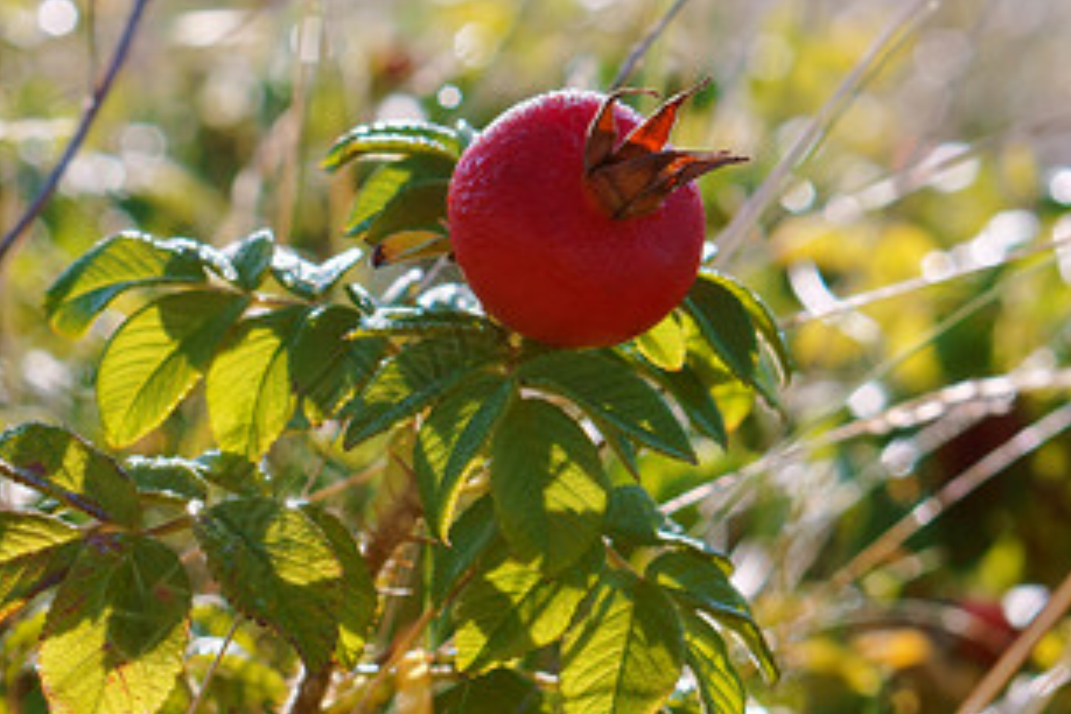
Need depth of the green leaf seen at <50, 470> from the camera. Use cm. 26.6 cm
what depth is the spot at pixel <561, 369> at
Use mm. 267 mm
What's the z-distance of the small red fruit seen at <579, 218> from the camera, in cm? 25.6 cm
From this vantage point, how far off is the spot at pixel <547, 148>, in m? 0.258 m
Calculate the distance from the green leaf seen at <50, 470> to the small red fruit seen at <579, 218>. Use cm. 5.9 cm
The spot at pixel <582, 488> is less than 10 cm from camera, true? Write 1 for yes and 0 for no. 0
